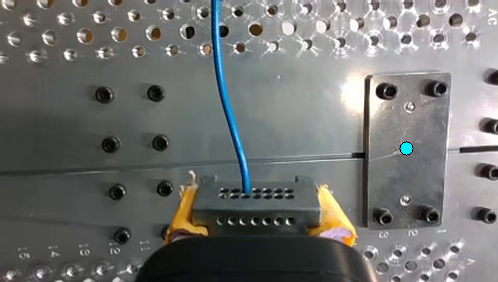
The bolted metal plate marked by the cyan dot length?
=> 9.9 cm.
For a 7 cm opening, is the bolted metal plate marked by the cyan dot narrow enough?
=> Yes.
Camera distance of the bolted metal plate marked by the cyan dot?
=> 22.4 cm.
